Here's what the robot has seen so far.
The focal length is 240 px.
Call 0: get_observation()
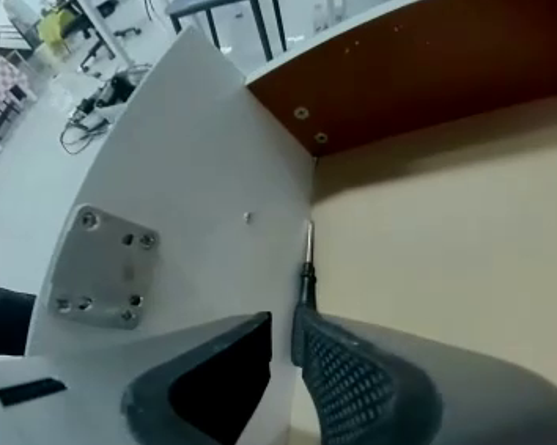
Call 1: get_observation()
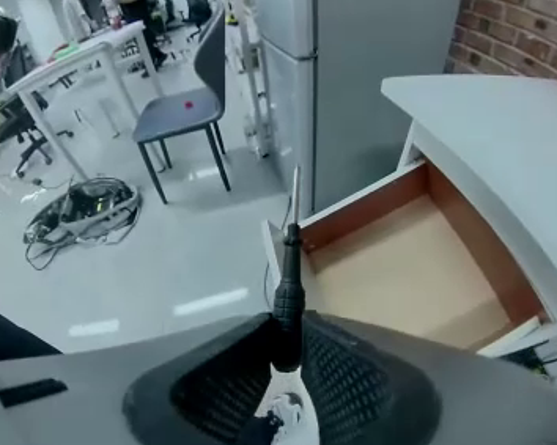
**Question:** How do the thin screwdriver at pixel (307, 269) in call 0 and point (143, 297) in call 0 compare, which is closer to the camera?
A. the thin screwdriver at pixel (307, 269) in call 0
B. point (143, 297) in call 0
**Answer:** B

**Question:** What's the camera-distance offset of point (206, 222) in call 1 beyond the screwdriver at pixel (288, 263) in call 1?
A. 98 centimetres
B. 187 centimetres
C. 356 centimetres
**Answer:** A

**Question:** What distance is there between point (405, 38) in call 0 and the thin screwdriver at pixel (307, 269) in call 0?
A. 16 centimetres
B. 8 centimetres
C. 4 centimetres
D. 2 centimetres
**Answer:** A

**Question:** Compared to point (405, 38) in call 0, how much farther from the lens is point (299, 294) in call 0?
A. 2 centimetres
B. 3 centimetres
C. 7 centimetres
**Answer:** C

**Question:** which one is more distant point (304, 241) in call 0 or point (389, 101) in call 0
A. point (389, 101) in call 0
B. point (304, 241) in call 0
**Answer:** B

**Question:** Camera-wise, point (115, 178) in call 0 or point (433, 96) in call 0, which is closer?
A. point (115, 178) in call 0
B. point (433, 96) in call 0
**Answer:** A

